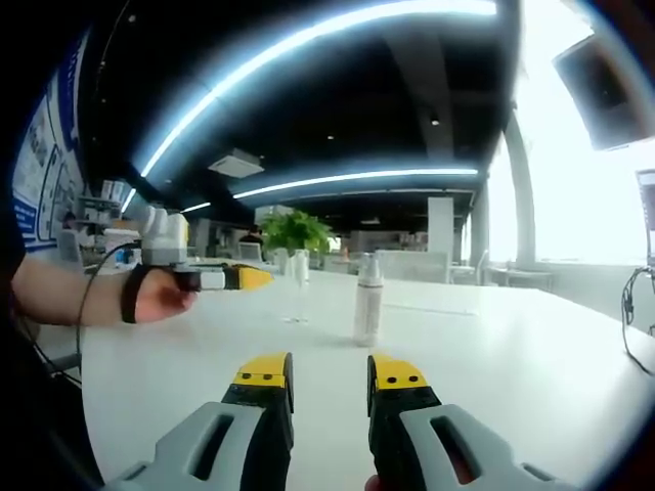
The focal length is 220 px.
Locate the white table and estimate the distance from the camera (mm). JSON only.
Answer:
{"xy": [492, 348], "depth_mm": 236}

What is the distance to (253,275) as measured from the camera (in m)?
0.273

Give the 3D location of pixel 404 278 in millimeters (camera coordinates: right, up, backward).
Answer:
(422, -157, -1294)

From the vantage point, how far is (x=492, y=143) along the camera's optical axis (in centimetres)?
247.2

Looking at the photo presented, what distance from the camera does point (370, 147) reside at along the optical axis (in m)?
3.260

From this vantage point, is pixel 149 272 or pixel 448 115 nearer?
pixel 149 272

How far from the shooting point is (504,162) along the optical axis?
7.421ft

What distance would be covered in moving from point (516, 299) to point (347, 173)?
4.025m

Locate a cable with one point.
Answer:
(628,306)

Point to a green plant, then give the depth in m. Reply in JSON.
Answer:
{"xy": [291, 233], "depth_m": 0.964}

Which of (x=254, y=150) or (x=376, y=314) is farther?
(x=254, y=150)

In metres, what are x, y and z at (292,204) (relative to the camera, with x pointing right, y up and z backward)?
(-1.131, 1.263, -5.381)

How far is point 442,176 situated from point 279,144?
3193 millimetres

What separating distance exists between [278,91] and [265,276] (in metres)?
2.753

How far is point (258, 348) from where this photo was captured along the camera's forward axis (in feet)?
0.808

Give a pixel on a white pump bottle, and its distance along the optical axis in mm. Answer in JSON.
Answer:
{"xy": [367, 301], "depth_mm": 273}

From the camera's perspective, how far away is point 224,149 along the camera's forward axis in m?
3.217

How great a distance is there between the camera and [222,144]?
10.036 ft

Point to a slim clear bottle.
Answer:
[299, 289]

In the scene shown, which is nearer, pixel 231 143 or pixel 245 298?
pixel 245 298

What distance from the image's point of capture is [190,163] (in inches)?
134.57

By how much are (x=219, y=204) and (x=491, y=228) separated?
6078 millimetres
